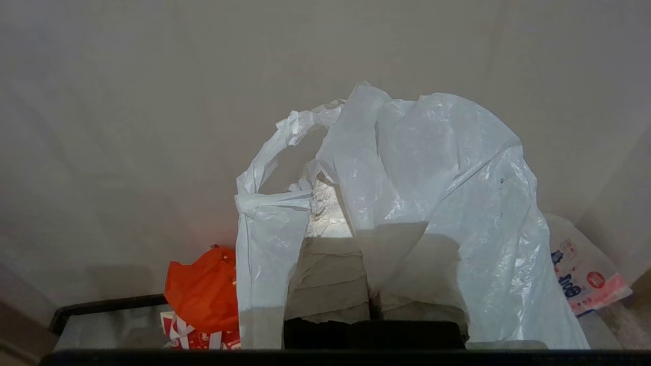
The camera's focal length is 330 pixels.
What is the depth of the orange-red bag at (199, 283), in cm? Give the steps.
True size ~ 16.4 cm
Endpoints: (198, 258), (202, 331)
Apparent size = sqrt((202 - 198)**2 + (331 - 258)**2) = 73 px
Depth = focal length * true size / apparent size = 330 * 16.4 / 73 = 74.1 cm
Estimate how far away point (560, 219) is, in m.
0.84
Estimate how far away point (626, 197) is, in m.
0.80
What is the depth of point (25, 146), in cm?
61.9
